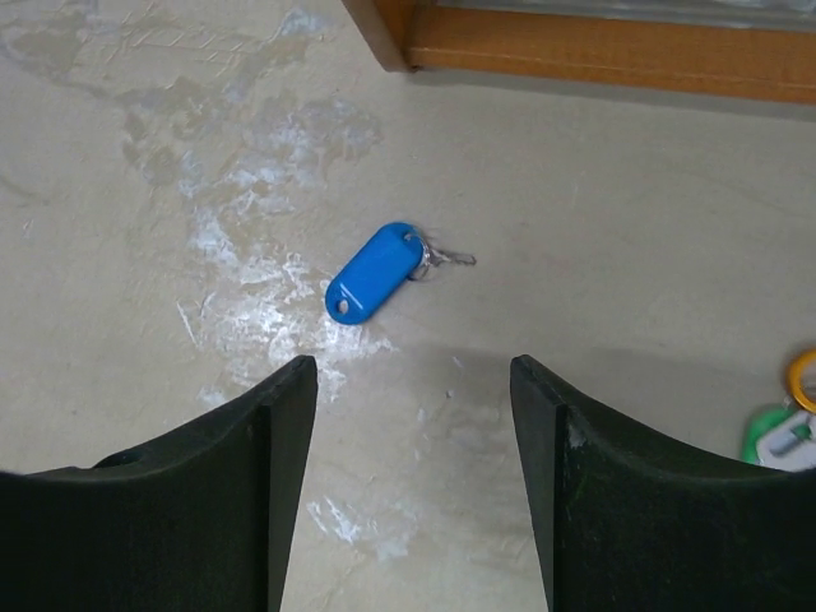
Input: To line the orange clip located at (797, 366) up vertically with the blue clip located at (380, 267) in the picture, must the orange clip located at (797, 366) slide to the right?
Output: no
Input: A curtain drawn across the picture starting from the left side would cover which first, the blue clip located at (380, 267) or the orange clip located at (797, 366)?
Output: the blue clip
